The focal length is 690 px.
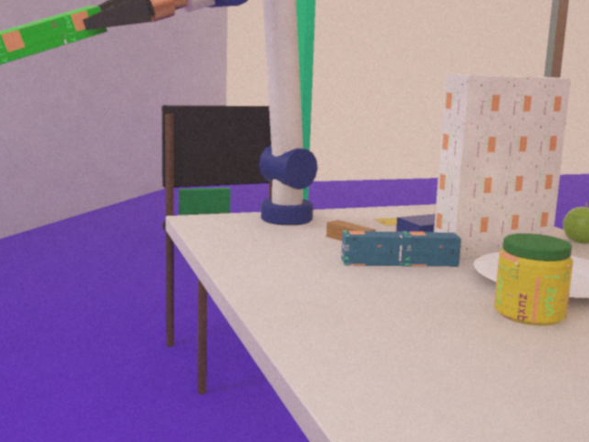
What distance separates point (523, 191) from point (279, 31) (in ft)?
1.63

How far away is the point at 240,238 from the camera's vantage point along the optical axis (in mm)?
1177

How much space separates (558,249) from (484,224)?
0.29m

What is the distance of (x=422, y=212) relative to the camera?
142.6cm

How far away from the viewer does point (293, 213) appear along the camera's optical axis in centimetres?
126.9

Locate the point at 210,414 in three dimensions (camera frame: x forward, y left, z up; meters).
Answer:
(2.020, 0.244, -0.560)

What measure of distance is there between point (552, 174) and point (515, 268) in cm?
38.2

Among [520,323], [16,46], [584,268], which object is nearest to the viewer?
[520,323]

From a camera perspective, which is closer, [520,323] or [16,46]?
[520,323]

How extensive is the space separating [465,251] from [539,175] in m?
0.18

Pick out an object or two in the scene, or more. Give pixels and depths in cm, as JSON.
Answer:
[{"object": "jar", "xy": [533, 279], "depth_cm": 80.7}, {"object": "box", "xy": [30, 38], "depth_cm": 96.0}]

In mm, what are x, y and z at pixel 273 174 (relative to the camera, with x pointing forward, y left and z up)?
(1277, 38, 86)

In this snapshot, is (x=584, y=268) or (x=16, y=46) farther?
(x=584, y=268)

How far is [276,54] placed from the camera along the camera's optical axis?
1.21 metres

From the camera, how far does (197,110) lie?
7.643 ft

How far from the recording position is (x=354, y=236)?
103.0cm

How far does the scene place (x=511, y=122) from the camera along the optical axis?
42.26 inches

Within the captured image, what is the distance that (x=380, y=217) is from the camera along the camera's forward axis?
1.37m
